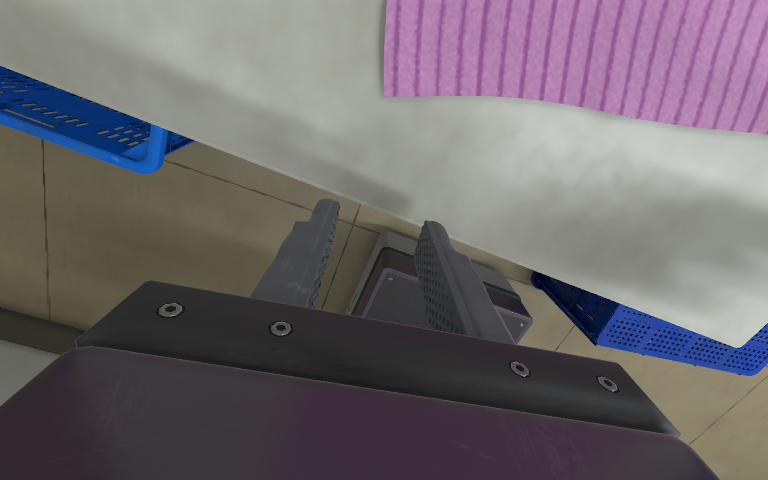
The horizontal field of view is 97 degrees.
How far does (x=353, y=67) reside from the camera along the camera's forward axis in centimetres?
17.6

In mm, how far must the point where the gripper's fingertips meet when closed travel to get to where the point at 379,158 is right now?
43

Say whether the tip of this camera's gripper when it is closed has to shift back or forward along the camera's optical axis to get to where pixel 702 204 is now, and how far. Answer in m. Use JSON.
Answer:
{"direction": "forward", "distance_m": 0.025}

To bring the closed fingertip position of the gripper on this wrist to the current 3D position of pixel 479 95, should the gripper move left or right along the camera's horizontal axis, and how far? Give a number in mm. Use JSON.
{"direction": "right", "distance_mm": 54}

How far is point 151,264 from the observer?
1.001 meters

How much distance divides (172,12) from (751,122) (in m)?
0.312

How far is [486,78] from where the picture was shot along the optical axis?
178 millimetres

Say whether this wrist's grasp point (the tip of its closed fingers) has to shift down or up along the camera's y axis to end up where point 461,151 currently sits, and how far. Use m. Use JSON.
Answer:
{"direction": "up", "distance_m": 0.046}

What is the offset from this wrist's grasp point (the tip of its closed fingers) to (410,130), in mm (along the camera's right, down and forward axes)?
(18, -56, 4)

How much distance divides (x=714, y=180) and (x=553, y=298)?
32.58 inches

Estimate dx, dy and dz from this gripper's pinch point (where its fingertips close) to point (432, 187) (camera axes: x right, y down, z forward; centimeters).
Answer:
(3.2, -2.6, 1.8)

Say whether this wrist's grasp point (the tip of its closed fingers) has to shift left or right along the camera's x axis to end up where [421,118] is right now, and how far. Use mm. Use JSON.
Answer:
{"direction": "right", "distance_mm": 24}

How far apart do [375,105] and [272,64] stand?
0.056 metres

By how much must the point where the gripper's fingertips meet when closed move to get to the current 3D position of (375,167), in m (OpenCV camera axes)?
(-0.002, -0.037, 0.013)

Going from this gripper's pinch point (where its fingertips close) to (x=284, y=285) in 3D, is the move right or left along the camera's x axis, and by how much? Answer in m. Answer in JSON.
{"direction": "left", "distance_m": 0.025}

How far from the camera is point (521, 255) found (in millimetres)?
224

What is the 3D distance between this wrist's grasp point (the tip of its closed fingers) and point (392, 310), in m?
0.627

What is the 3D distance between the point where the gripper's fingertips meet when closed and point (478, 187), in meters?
0.068

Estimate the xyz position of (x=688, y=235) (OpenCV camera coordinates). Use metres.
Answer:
(0.198, -0.003, 0.220)

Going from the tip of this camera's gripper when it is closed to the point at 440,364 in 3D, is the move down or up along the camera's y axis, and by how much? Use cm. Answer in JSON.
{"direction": "down", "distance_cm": 3.0}
